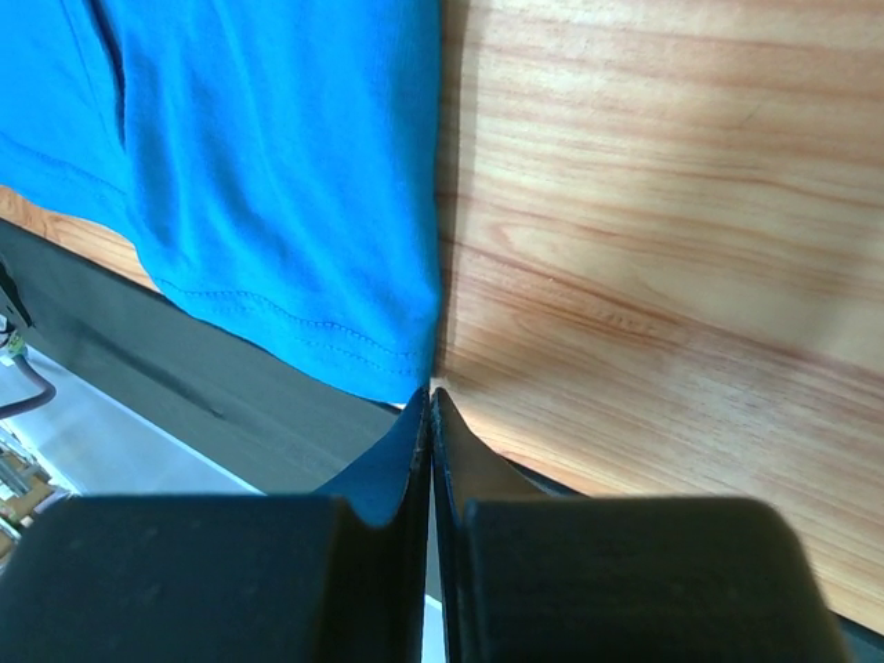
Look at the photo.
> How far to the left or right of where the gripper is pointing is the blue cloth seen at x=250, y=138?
left: 1.6 in
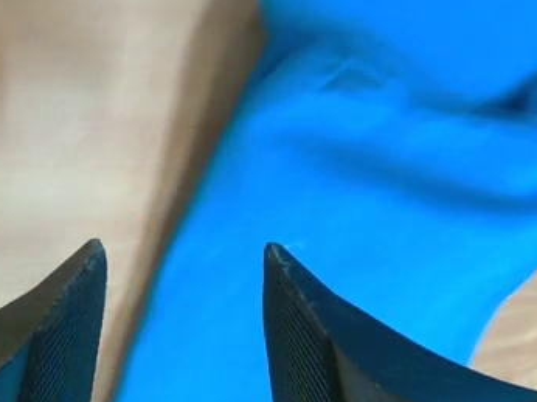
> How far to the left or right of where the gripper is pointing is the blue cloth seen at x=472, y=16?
right: 4.1 in
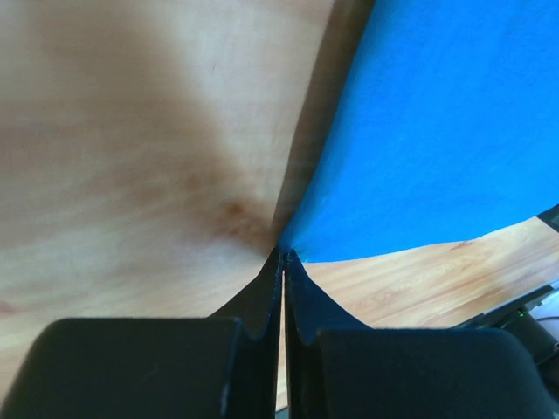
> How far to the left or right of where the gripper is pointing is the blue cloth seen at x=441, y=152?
right: 2.6 in
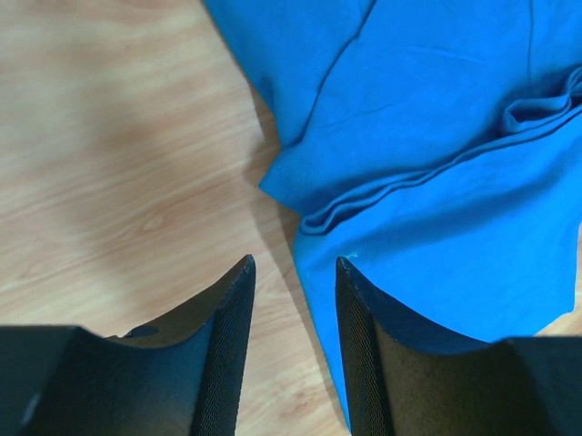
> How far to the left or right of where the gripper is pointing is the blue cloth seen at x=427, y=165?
right: 3.0 in
